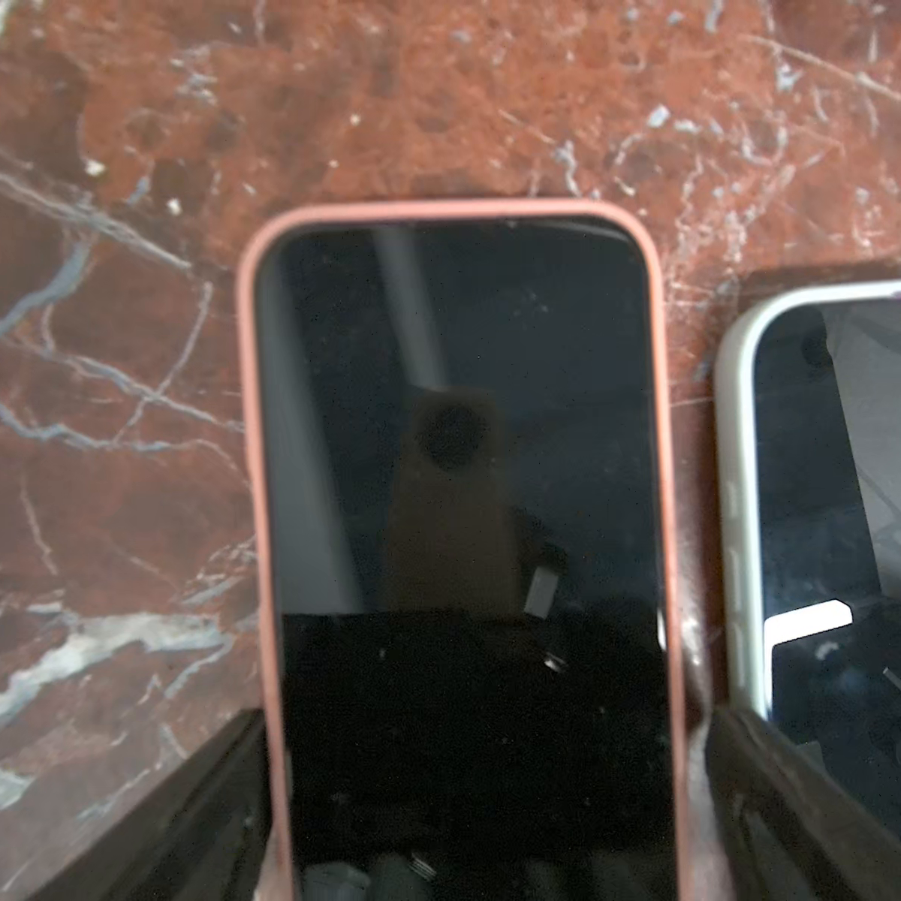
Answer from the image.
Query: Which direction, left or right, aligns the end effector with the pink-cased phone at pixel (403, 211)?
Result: Left
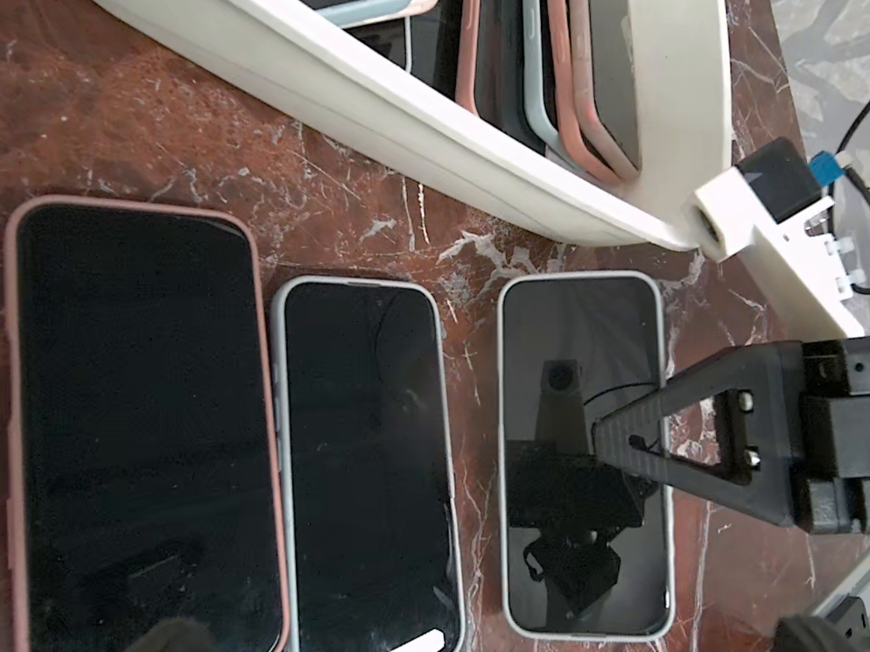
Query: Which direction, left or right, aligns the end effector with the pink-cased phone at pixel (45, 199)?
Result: Left
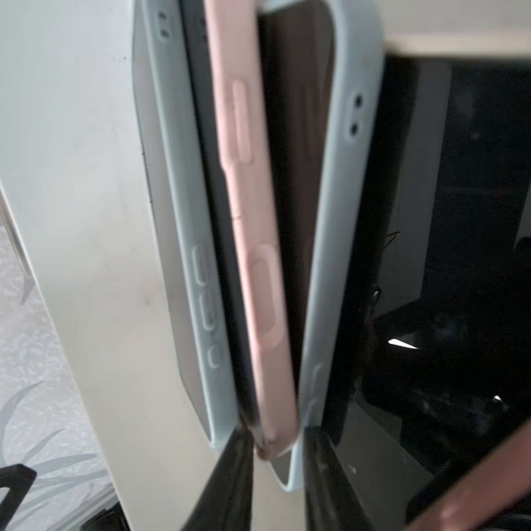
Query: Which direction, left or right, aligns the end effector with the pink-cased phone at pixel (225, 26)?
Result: Left
